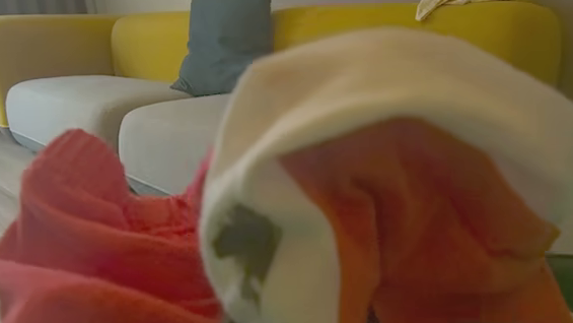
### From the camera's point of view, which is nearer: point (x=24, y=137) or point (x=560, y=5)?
point (x=560, y=5)

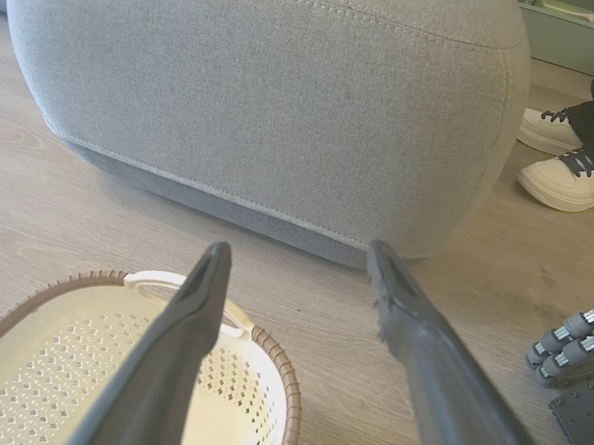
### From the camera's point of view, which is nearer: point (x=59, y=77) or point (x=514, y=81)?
point (x=514, y=81)

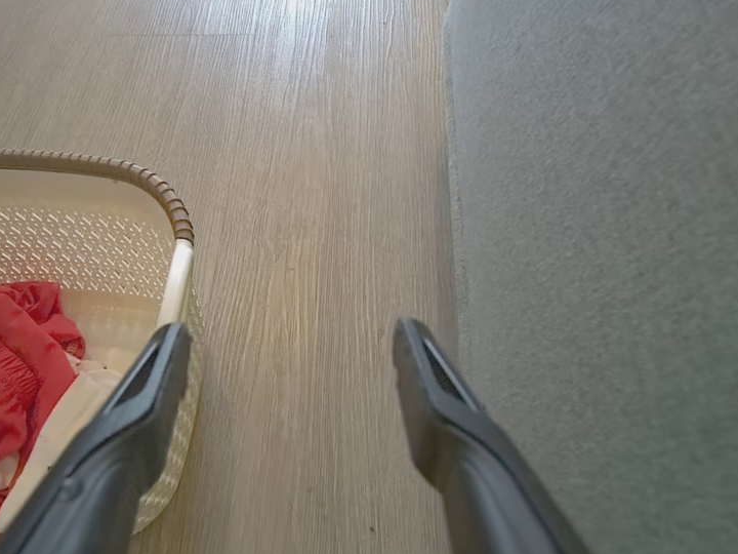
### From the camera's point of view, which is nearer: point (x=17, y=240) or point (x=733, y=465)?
point (x=733, y=465)

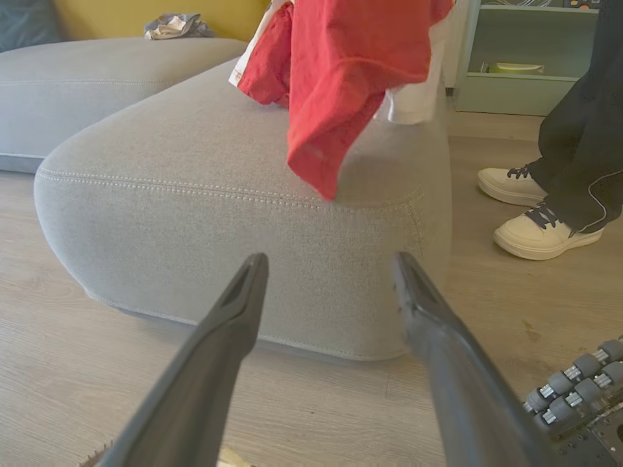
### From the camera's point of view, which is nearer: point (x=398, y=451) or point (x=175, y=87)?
point (x=398, y=451)

